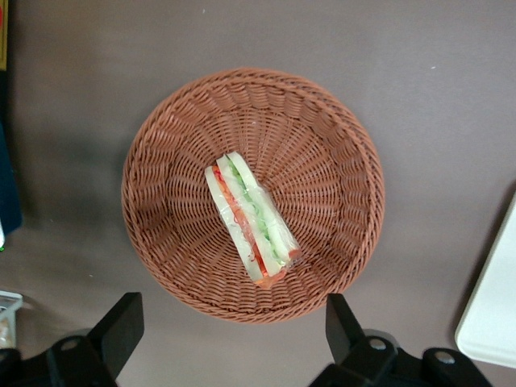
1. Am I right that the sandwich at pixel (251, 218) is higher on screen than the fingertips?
Yes.
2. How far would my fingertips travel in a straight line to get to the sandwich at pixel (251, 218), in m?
That's about 0.153 meters.
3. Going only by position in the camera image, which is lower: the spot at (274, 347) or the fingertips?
The spot at (274, 347) is lower in the camera image.
